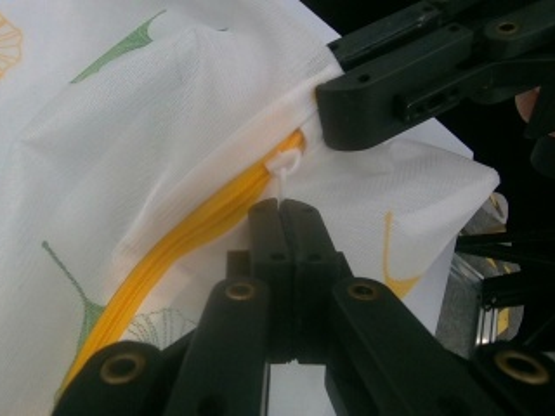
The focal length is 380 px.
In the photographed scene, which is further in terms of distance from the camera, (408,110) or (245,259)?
(408,110)

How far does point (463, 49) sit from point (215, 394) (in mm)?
114

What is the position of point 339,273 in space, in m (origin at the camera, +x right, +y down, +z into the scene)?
(0.013, 0.014, 0.080)

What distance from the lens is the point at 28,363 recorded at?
0.305 ft

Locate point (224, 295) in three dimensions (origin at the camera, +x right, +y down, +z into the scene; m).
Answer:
(-0.010, 0.016, 0.070)

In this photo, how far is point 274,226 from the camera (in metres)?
0.095

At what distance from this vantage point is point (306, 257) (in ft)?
0.264

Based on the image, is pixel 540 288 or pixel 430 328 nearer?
pixel 430 328

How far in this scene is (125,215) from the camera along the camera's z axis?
0.115m

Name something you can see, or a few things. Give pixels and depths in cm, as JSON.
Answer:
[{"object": "yellow zipper", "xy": [179, 233], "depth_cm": 11.7}]

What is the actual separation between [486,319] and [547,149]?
1.380 meters

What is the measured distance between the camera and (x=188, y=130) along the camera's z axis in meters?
0.109

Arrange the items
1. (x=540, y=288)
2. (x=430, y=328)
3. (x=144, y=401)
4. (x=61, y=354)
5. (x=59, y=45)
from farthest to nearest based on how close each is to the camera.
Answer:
(x=540, y=288)
(x=430, y=328)
(x=59, y=45)
(x=61, y=354)
(x=144, y=401)

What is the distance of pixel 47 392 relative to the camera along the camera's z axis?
0.312 feet

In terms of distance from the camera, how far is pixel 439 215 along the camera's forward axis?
159 millimetres

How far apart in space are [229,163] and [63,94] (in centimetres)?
10.6

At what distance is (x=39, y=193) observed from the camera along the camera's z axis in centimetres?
12.0

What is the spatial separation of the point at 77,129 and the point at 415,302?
0.198 m
